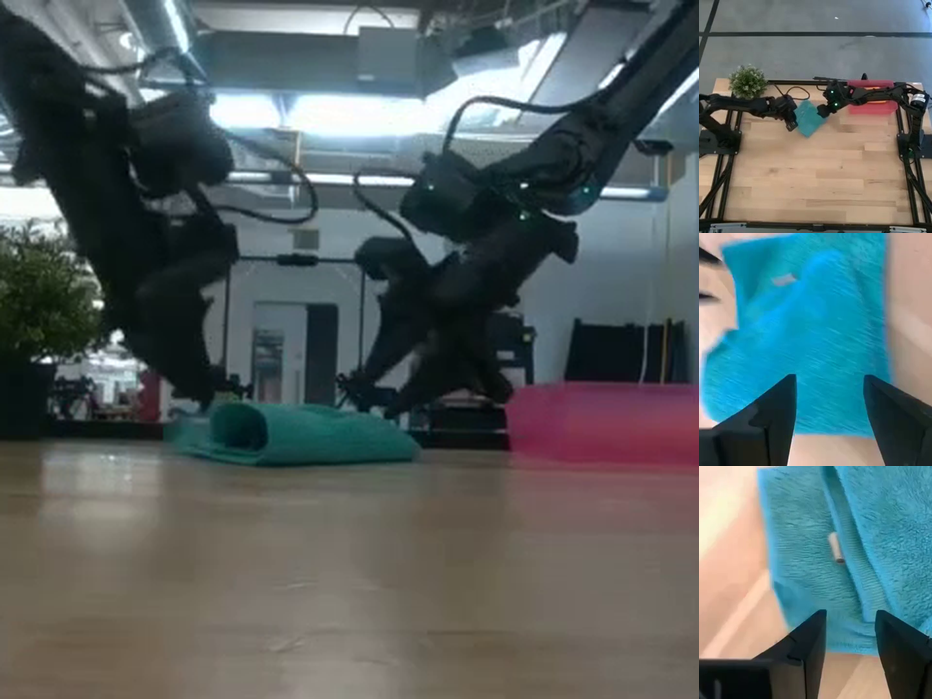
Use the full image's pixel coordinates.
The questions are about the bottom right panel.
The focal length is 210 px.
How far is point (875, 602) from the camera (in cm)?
13.5
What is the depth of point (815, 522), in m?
0.147
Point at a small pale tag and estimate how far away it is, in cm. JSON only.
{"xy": [835, 547], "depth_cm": 14.3}
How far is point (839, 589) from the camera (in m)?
0.138
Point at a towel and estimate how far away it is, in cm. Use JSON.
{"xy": [896, 556], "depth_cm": 14.1}
